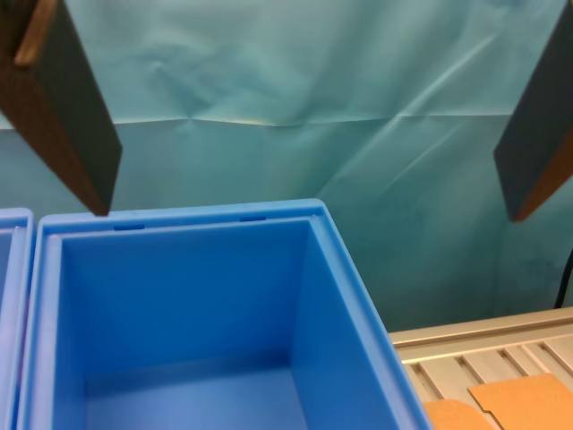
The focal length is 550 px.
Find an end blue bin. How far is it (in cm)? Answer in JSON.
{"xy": [219, 317], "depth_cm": 34.6}
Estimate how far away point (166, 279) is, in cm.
31.2
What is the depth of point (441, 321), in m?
0.627
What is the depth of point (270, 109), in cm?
45.5
